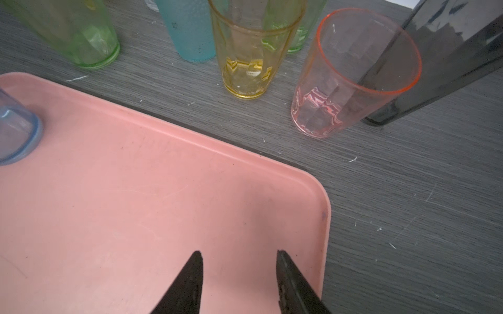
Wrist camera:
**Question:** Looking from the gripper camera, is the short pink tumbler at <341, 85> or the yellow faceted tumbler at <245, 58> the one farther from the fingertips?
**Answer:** The yellow faceted tumbler.

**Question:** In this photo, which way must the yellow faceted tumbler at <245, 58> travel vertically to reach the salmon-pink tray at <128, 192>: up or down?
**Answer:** Down.

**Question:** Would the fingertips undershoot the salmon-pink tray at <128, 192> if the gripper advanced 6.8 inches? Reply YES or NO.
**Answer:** NO.

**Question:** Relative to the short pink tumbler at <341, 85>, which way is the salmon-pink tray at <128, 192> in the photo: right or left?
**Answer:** Left.

